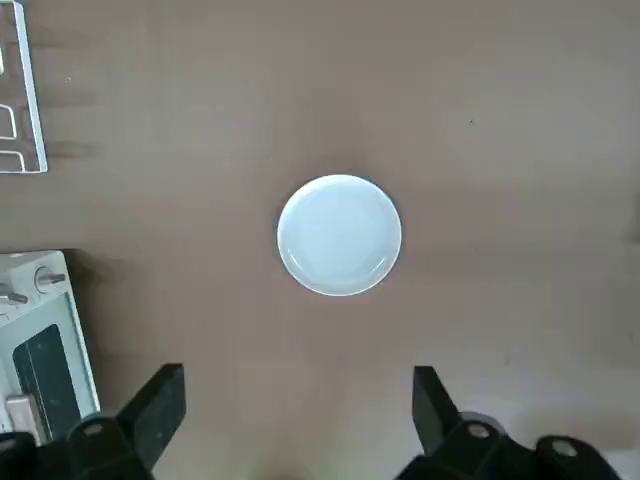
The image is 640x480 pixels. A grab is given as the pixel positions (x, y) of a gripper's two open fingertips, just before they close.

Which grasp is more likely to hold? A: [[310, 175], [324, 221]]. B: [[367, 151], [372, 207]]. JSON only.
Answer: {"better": "A", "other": "finger_hits_object"}

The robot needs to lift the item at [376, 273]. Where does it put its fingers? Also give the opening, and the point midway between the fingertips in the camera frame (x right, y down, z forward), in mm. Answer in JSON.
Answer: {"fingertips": [[334, 167], [340, 222]], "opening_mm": 83, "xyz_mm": [24, -76, 586]}

